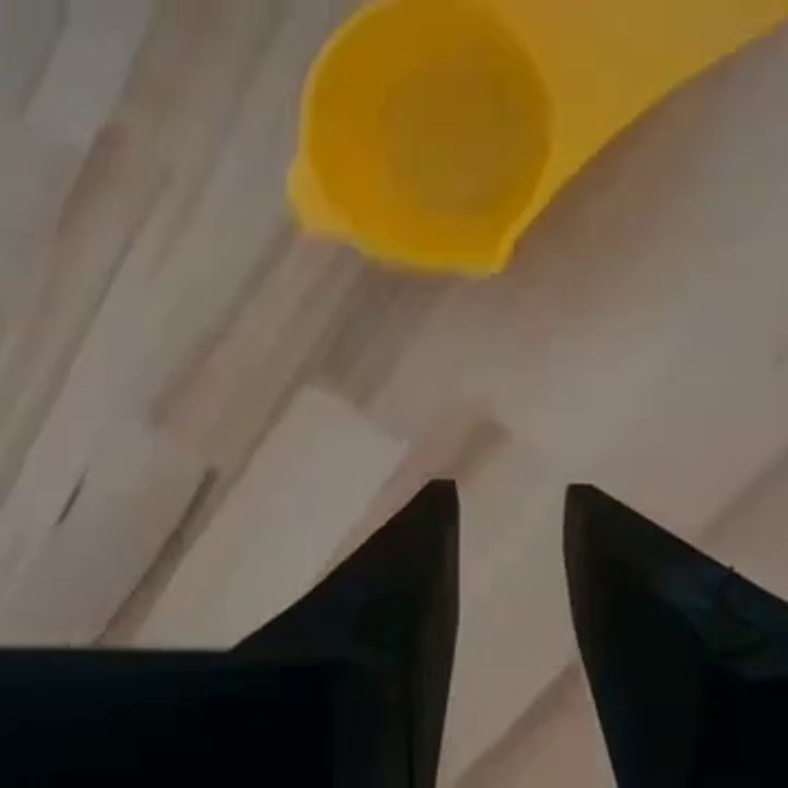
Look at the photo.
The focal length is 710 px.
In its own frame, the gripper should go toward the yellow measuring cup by 0.3 in left and 2.6 in up.
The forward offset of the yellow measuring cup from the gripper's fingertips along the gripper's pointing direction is 3.9 in.
